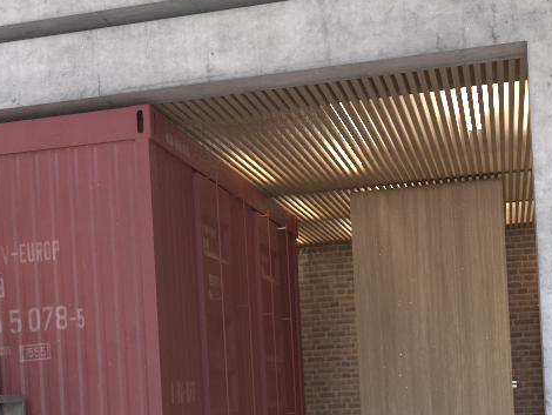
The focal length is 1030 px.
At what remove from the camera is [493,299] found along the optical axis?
10.0 m

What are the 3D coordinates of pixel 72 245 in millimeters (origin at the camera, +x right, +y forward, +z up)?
(-1376, 6990, -254)

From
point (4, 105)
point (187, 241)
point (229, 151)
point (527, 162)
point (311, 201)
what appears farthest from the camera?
point (311, 201)

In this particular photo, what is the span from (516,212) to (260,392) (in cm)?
471

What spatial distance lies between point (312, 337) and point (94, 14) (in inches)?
317

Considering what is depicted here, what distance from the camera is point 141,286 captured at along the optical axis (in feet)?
22.4

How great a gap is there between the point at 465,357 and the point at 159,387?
13.9ft

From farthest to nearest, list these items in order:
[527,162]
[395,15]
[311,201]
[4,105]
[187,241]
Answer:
[311,201], [527,162], [187,241], [4,105], [395,15]

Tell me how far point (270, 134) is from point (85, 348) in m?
2.45

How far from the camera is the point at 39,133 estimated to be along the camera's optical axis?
715 cm

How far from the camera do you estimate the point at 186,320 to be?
7.44 meters

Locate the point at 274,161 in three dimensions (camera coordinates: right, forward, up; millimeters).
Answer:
(-17, 9187, 383)

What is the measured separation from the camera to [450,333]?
10.1 m

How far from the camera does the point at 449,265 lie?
10.2 metres

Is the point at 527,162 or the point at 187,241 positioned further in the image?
the point at 527,162

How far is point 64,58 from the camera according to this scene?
7.08 meters

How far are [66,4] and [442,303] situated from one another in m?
4.81

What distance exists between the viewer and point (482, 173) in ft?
33.5

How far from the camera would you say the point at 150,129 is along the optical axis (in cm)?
697

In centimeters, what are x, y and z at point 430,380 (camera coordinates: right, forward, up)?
(152, 1002, -168)

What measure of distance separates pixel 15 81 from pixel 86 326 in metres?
1.71

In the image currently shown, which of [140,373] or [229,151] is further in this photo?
[229,151]

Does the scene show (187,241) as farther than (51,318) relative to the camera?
Yes
